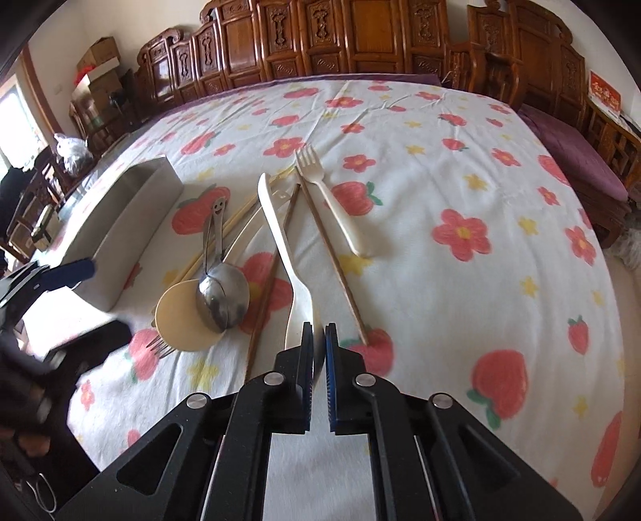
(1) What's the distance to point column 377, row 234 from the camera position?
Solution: Roughly 0.195 meters from the viewpoint.
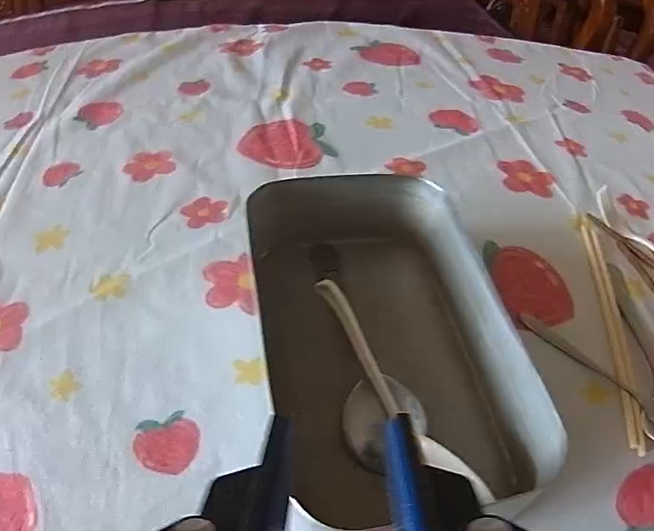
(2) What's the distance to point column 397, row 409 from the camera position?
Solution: Roughly 0.258 meters from the viewpoint.
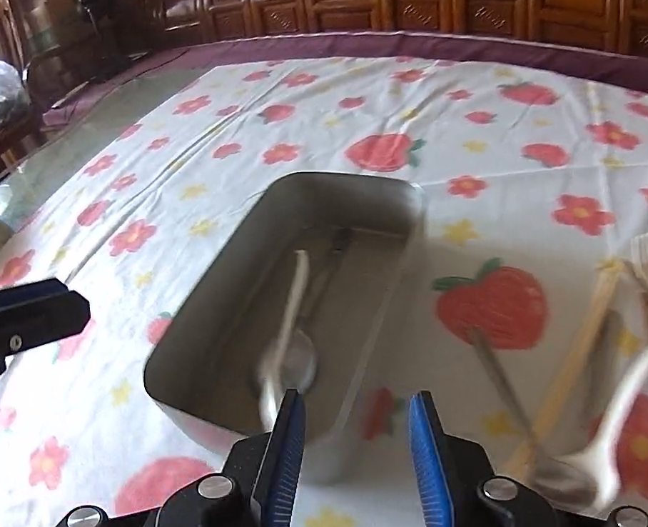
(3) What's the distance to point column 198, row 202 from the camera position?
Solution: Roughly 0.440 meters from the viewpoint.
